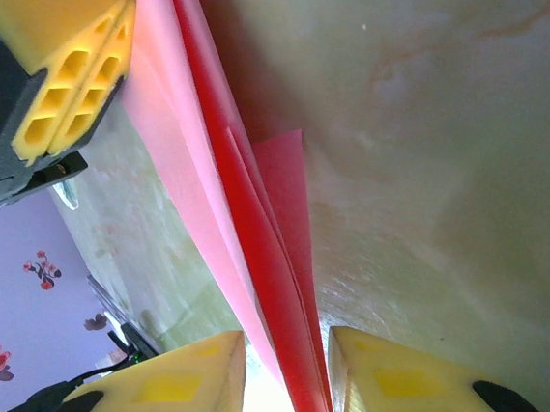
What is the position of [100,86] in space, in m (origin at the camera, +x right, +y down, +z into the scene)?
(-0.060, -0.041, 0.128)

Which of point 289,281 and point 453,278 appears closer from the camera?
point 453,278

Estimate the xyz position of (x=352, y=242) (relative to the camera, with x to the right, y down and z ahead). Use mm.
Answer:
(18, 8, 87)

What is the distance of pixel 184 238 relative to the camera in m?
0.177

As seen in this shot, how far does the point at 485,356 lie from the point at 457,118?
47mm

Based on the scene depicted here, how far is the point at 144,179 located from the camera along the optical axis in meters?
0.184

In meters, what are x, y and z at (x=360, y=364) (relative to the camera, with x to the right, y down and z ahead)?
(0.016, 0.030, 0.071)

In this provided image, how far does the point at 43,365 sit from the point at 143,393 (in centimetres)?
73.6

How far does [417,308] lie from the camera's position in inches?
3.14

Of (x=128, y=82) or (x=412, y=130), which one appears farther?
(x=128, y=82)

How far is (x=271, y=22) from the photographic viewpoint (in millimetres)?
76

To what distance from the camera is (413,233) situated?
72 millimetres

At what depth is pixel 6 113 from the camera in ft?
0.310

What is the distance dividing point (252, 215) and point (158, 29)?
0.057 m

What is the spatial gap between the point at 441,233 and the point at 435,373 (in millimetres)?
25

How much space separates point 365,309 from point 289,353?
0.022 meters

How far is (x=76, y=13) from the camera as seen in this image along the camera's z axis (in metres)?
0.095

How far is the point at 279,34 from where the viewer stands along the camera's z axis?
0.075 metres

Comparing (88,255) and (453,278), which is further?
(88,255)

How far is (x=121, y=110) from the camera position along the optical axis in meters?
0.166

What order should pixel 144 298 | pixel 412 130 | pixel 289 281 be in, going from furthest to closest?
pixel 144 298 > pixel 289 281 > pixel 412 130

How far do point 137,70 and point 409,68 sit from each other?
104 millimetres

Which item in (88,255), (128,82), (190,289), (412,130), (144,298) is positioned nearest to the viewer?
(412,130)
